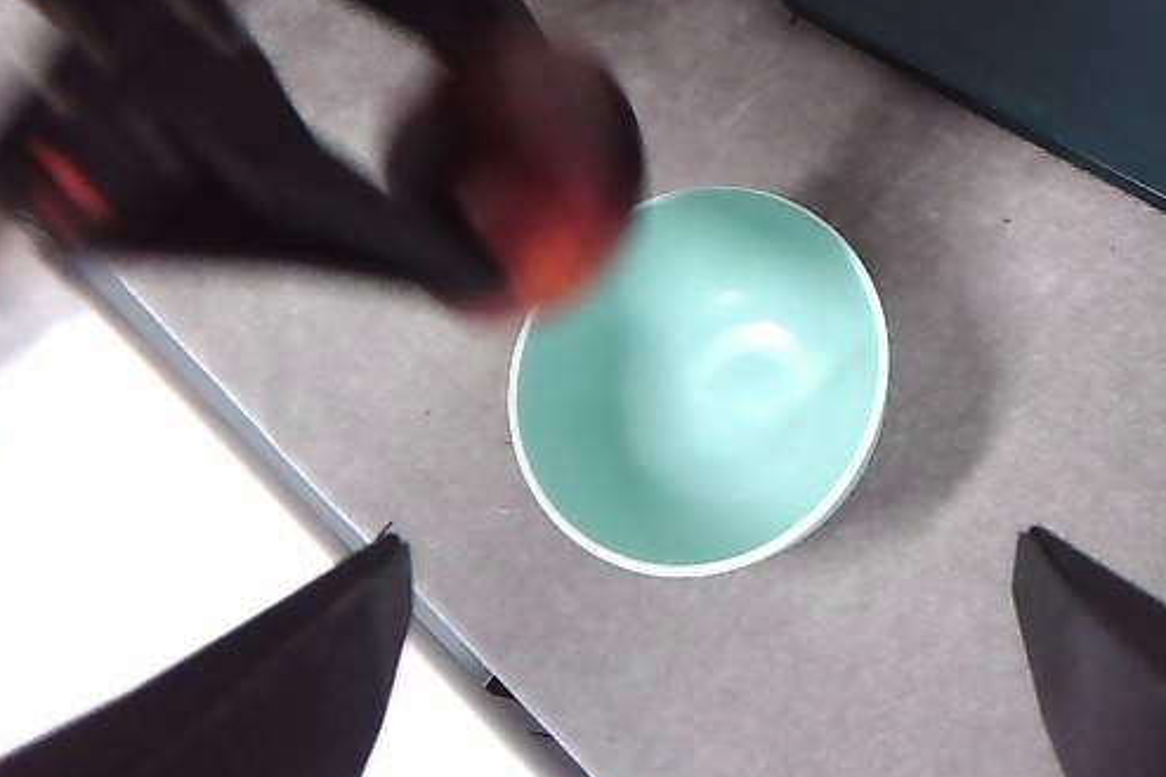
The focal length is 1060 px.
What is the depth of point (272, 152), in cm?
17.9
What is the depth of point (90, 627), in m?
0.421
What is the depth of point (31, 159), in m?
0.173
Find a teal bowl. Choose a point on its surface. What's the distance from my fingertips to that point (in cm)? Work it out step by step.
Where the fingertips would meet: pixel (721, 566), depth ≈ 12.3 cm
Teal bowl: pixel (697, 409), depth ≈ 36.6 cm
Ahead = object depth − fingertip depth = 36.6 − 12.3 = 24.3 cm
Right of the fingertips ≈ -0.6 cm
Down from the fingertips ≈ 0.4 cm
Straight-line distance = √(ahead² + right² + down²) = √(24.3² + (-0.6)² + 0.4²) = 24.3 cm
